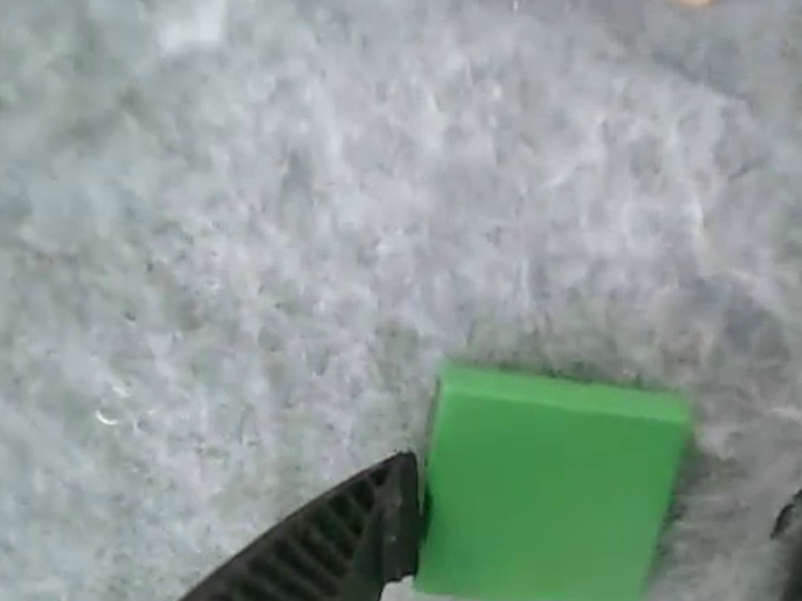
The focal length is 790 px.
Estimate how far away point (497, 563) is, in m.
0.118
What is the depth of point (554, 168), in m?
0.108
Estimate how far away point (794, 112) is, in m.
0.105
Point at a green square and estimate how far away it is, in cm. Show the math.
Pixel: (549, 484)
Endpoints: (424, 477), (668, 511)
Size in pixels = √((668 − 424)² + (511 − 477)²) = 246 px
Physical size ≈ 3.6 cm
Depth = focal length × physical size ÷ size in pixels = 790 × 3.6 ÷ 246 = 11.6 cm
